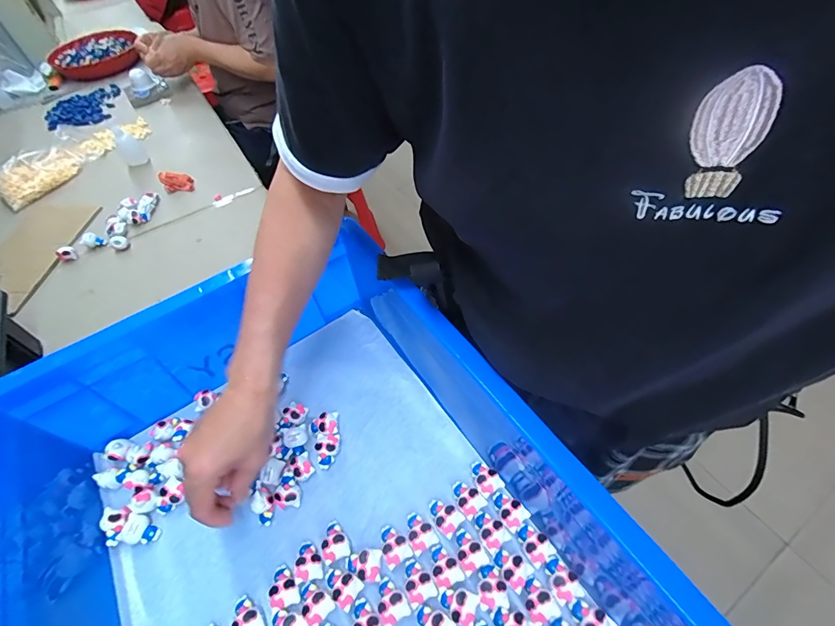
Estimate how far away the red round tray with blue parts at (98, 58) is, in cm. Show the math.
Endpoints: (47, 61), (134, 43)
Actual span ≈ 25.6 cm
Apparent span = √((134 − 47)² + (61 − 43)²) = 89 px
Focal length ≈ 400 px
Distance from the camera = focal length × actual span ÷ apparent span = 400 × 25.6 ÷ 89 = 115.1 cm
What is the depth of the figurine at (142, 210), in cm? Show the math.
Endpoints: (129, 221), (158, 194)
Actual span ≈ 7.4 cm
Apparent span = √((158 − 129)² + (221 − 194)²) = 40 px
Distance from the camera = focal length × actual span ÷ apparent span = 400 × 7.4 ÷ 40 = 74.0 cm
